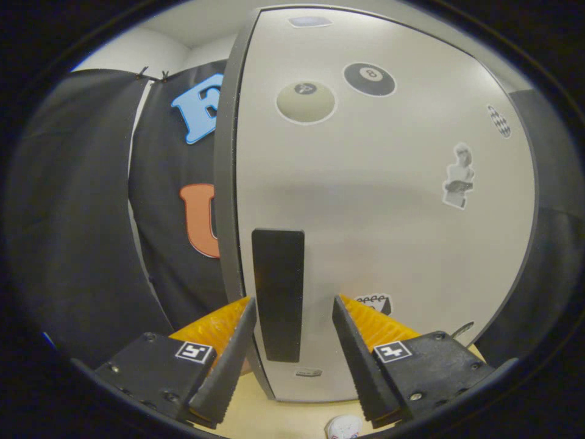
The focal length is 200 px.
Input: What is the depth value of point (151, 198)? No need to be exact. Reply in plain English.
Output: It's 61 cm away.
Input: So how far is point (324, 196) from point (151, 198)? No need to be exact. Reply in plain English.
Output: Around 74 cm, point to point.
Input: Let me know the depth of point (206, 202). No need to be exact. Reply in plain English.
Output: I'd say 62 cm.
